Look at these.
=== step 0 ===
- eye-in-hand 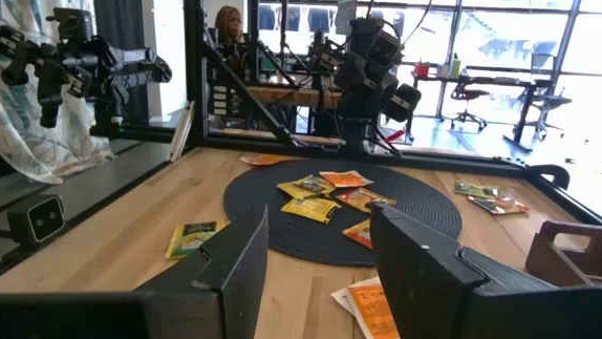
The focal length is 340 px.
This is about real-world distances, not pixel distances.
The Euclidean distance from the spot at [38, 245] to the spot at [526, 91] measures 520.5 centimeters.
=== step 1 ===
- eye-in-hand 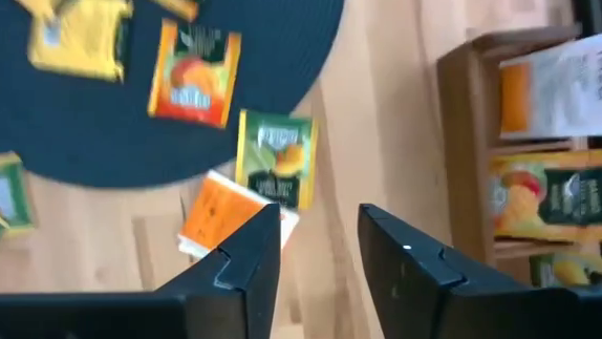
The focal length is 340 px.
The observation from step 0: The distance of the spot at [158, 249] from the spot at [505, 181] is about 66.4 centimeters.
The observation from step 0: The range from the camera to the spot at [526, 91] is 436.1 centimeters.
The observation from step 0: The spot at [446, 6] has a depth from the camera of 449.0 centimeters.
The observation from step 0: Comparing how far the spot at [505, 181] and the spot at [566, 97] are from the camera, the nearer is the spot at [505, 181].
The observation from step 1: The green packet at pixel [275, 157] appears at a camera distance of 28.3 centimeters.
